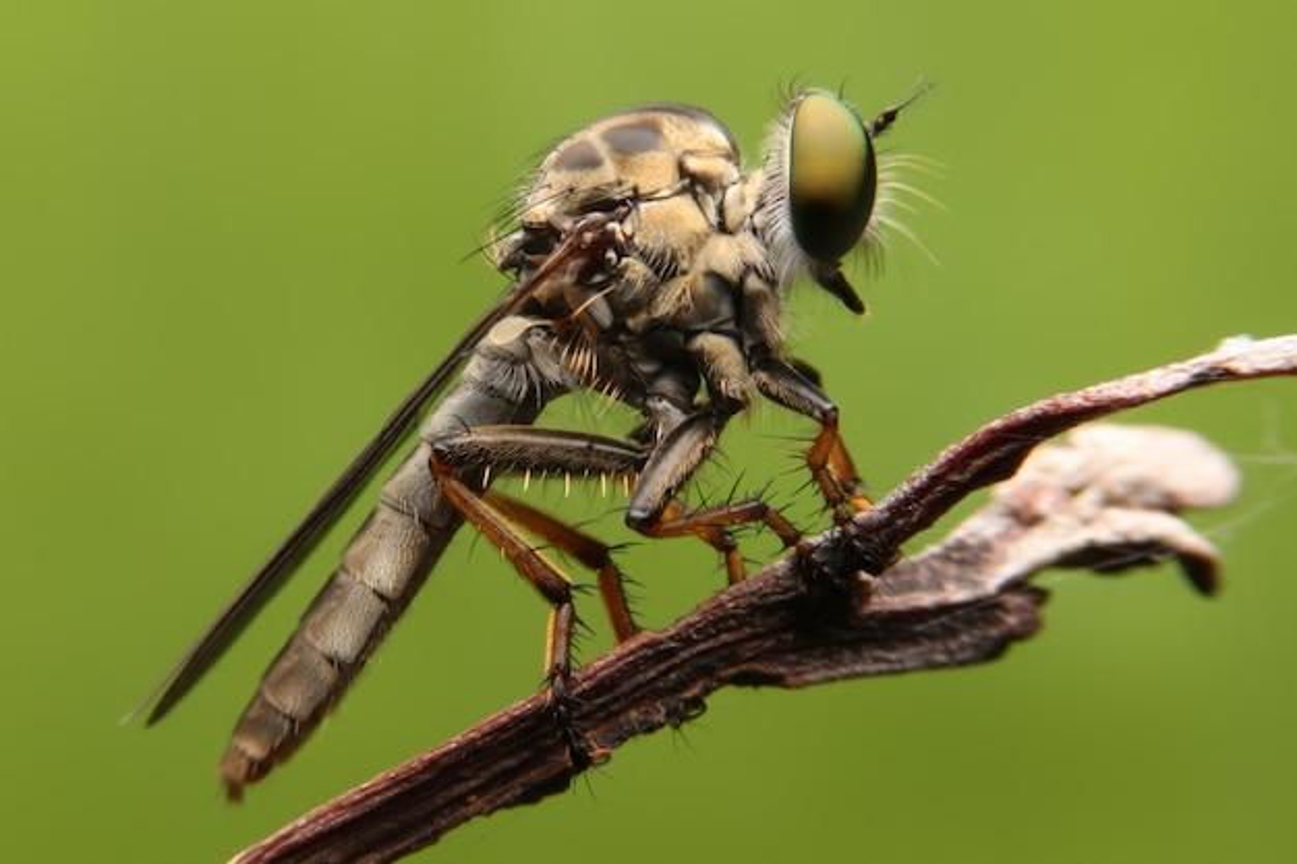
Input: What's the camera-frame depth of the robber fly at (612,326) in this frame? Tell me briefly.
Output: Somewhere near 4 cm.
